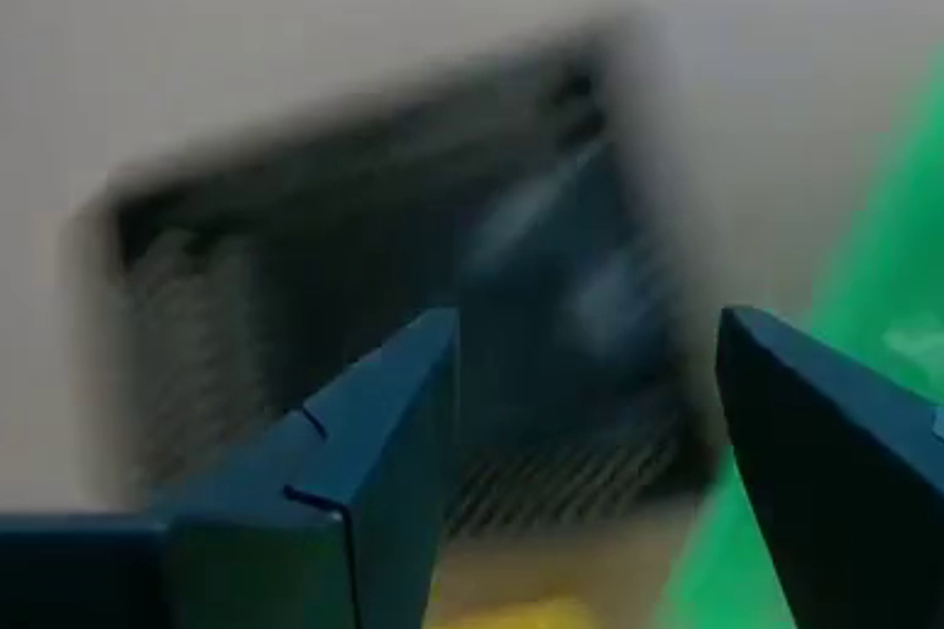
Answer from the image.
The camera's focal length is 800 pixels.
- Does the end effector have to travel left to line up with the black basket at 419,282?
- Yes
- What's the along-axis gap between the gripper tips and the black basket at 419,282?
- 139 millimetres
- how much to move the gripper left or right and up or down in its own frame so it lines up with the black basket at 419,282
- Left: 49 millimetres, then down: 53 millimetres
